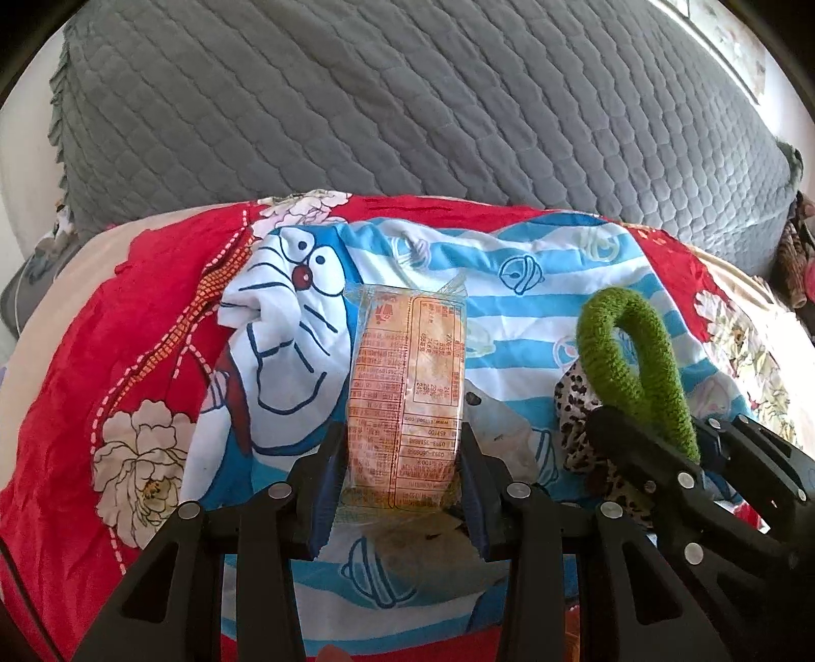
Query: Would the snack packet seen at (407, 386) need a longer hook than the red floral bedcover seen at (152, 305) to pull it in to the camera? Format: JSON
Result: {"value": "no"}
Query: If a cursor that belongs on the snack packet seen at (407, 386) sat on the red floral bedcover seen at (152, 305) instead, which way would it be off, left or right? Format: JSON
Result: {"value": "left"}
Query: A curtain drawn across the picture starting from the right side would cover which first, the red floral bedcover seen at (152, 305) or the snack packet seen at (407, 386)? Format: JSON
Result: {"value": "the snack packet"}
